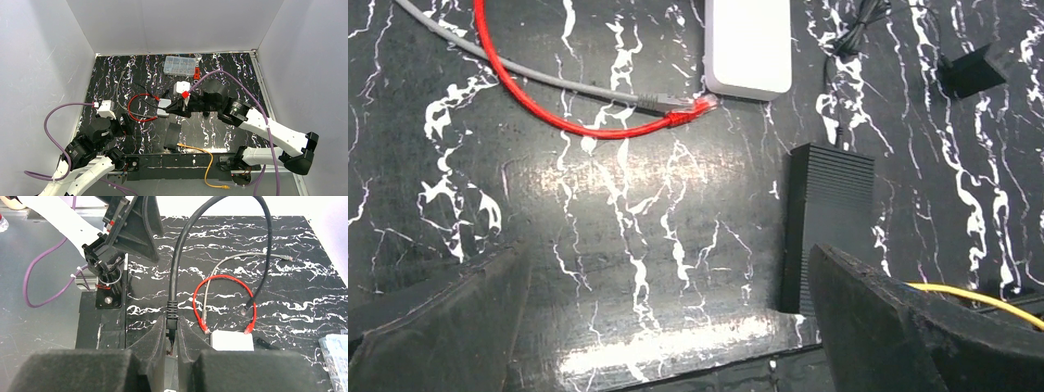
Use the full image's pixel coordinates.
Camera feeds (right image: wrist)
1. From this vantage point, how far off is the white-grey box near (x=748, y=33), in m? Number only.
0.388
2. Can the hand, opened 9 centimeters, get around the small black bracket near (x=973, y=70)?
Yes.
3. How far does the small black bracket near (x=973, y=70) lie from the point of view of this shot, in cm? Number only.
45.1
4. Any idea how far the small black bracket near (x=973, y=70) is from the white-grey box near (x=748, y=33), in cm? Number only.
23.8
